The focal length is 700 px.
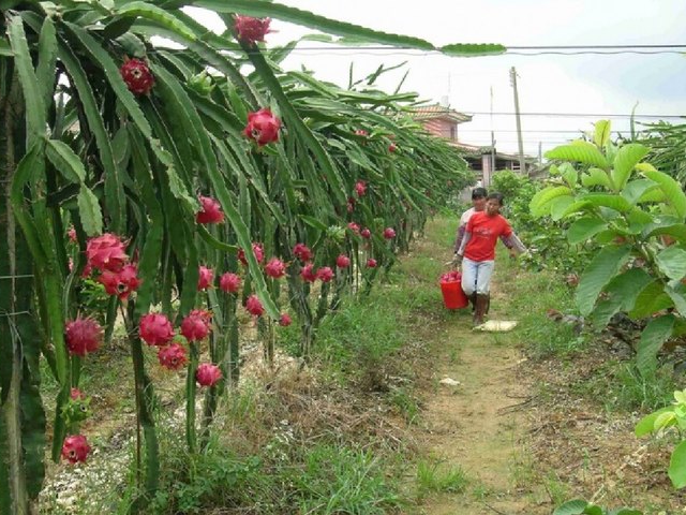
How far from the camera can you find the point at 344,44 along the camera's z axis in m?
2.07

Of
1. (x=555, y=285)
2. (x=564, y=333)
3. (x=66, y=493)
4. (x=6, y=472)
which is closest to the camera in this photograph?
(x=6, y=472)

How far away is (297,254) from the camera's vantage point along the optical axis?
13.0 feet

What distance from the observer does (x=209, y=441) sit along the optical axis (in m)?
3.00

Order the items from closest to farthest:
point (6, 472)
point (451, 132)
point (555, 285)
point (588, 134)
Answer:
point (6, 472) < point (588, 134) < point (555, 285) < point (451, 132)

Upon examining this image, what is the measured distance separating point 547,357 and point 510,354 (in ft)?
1.63

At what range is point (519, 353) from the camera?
20.2 feet

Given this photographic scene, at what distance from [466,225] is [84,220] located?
21.2ft

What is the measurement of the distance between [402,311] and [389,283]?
1471 mm

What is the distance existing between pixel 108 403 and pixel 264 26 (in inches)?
131

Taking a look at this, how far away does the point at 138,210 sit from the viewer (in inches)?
82.1

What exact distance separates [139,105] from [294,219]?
1.92m

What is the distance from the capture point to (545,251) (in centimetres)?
641

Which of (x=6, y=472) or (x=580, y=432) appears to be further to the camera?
(x=580, y=432)

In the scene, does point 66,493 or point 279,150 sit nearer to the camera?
point 279,150

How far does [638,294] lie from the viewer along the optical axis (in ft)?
7.18

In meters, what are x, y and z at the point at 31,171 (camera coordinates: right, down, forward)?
(-0.70, -0.19, 1.56)

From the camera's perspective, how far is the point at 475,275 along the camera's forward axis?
24.5 ft

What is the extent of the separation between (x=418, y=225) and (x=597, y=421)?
8924 mm

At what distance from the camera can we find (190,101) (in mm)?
1906

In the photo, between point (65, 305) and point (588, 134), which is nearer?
point (65, 305)

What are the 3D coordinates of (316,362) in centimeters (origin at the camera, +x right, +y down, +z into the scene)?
(-17, 66, 443)

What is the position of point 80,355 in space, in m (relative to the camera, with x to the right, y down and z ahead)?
(-0.67, 0.25, 1.79)
